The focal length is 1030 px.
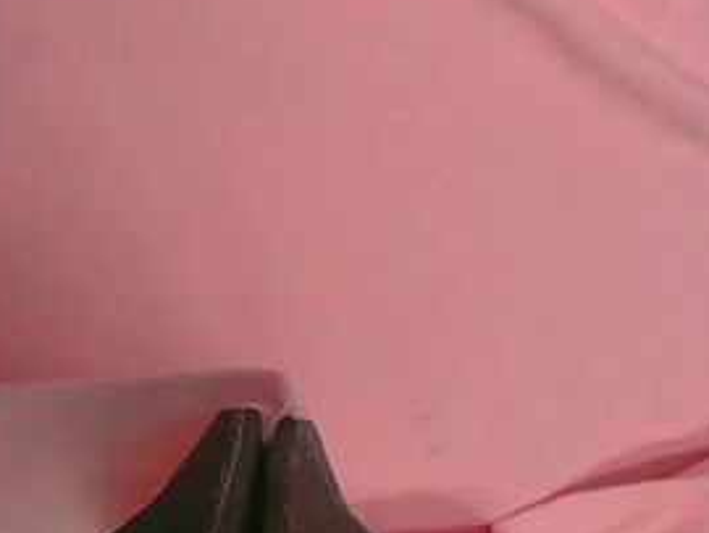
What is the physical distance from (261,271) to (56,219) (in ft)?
0.196

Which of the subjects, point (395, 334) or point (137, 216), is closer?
point (137, 216)

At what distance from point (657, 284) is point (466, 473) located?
0.100 m

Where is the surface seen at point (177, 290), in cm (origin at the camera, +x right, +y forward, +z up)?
(-4.6, 26.3, -0.6)

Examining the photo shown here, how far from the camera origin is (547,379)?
357mm

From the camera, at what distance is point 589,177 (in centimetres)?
33.7

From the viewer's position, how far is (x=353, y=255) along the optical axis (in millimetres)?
292

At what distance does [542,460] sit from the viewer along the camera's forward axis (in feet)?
1.217

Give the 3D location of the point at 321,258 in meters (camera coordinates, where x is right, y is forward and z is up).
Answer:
(-0.009, 0.286, 0.002)

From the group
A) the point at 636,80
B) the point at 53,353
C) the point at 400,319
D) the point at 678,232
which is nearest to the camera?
the point at 53,353

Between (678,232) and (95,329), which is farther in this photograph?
(678,232)

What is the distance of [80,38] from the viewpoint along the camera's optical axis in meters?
0.228

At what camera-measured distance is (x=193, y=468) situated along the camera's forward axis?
0.115 meters

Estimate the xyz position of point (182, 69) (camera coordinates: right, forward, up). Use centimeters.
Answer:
(-4.2, 24.5, 4.7)

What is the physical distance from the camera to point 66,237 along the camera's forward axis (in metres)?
0.242

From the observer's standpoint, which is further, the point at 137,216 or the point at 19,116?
the point at 137,216

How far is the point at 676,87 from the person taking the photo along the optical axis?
346mm

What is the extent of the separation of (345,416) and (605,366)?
0.372 ft

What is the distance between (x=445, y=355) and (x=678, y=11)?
0.445 feet

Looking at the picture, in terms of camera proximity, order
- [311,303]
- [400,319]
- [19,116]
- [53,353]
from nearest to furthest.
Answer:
[19,116]
[53,353]
[311,303]
[400,319]

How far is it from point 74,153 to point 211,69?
0.039 meters

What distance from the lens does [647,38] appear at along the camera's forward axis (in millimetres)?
331
